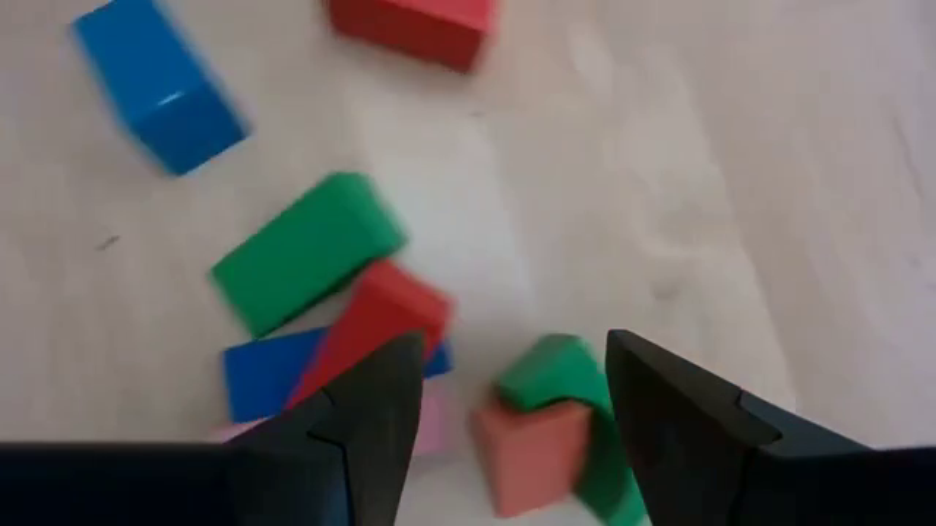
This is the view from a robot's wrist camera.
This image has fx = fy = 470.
If only the left half of the picture were blacked out, would the blue block located at (170, 107) be mostly blacked out too?
Answer:
Yes.
A point one quarter of the way from the blue block located at (170, 107) toward the green block located at (337, 231) lies on which side of the blue block located at (170, 107), left or right?
Answer:
Right.
